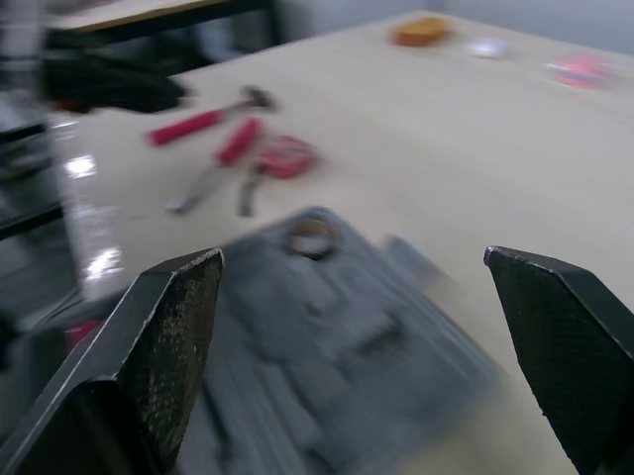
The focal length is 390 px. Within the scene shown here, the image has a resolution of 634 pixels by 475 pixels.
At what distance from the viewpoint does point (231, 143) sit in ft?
1.442

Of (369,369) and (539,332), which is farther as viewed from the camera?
(369,369)

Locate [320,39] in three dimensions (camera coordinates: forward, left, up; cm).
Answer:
(80.0, -0.4, 41.6)

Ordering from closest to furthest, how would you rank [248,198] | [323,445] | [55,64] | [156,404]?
1. [156,404]
2. [323,445]
3. [55,64]
4. [248,198]

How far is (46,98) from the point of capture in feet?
0.956

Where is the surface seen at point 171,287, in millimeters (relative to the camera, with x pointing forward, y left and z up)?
(70, 26, -9)

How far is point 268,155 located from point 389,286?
0.722ft

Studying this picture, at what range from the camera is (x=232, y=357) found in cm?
24.2

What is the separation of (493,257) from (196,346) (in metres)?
0.076

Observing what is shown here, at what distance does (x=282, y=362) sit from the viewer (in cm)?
23.8

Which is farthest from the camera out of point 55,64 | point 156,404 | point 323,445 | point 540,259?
point 55,64

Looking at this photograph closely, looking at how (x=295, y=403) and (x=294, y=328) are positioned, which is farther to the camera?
(x=294, y=328)

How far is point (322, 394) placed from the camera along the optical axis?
22.3 cm

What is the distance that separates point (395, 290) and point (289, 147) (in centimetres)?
22.8

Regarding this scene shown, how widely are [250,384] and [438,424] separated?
0.107m

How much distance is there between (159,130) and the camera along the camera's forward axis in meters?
0.483

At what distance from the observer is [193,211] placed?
37.8 cm

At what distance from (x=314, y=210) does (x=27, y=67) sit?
238 mm

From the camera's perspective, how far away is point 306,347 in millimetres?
248

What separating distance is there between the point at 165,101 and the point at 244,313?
197 mm

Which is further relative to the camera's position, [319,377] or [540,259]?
[319,377]

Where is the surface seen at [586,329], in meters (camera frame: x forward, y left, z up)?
(0.064, -0.045, -0.015)

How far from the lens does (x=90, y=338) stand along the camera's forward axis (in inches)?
2.36
